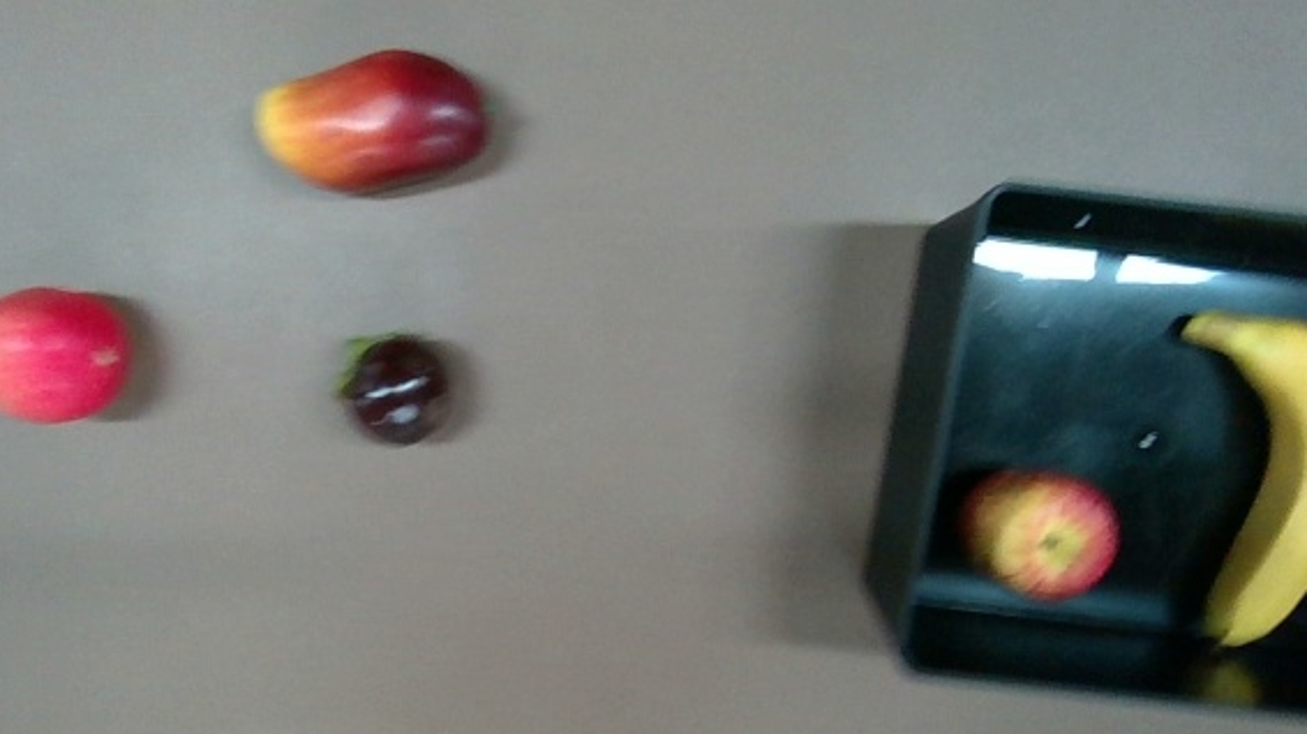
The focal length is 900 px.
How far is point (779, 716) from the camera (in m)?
0.566
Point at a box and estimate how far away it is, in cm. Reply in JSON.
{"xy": [915, 495], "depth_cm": 45.6}
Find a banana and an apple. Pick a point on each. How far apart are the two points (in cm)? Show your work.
Banana: at (1273, 495), depth ≈ 50.1 cm
Apple: at (1042, 534), depth ≈ 46.7 cm
Gap in the image plane ≈ 15.1 cm
Depth gap = 50.1 − 46.7 = 3.4 cm
Straight-line distance = √(gap in the image plane² + depth gap²) = √(15.1² + 3.4²) = 15.5 cm
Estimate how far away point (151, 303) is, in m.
0.528
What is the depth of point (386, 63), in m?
0.448
